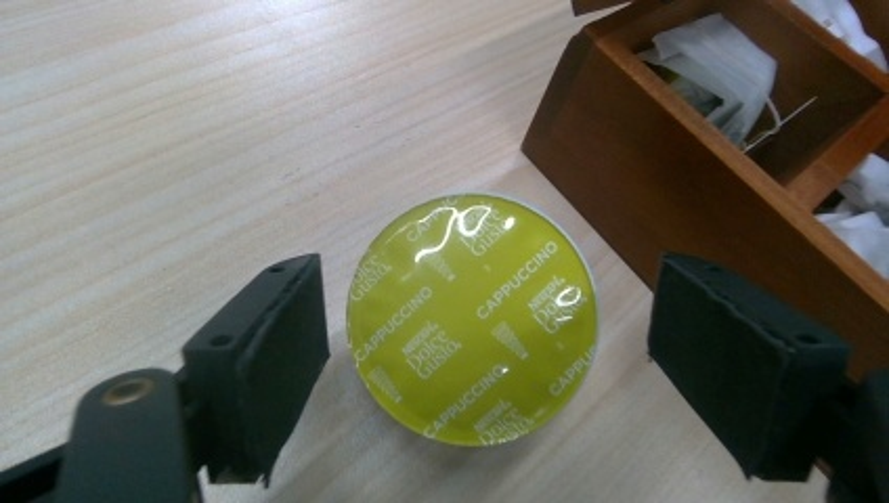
Does the round yellow-green coffee capsule at 472,315 measure wider than 3 cm across? Answer yes or no. yes
ok so the round yellow-green coffee capsule at 472,315 and the wooden box at 671,193, which one is further away from the camera in this shot
Answer in a sentence. Looking at the round yellow-green coffee capsule at 472,315 and the wooden box at 671,193, the one further back is the wooden box.
